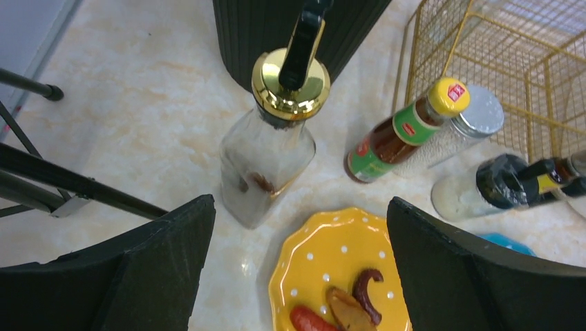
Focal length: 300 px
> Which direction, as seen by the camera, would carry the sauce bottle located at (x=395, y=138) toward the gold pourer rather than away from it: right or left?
left
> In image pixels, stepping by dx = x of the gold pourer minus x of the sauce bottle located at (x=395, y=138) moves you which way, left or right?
left
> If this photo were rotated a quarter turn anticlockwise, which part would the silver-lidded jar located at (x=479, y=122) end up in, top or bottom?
top
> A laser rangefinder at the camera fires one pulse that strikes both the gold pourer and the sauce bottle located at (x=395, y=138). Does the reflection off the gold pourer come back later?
no
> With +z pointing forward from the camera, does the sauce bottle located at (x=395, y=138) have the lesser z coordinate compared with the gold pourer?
no
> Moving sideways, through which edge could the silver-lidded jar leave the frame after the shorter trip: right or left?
right
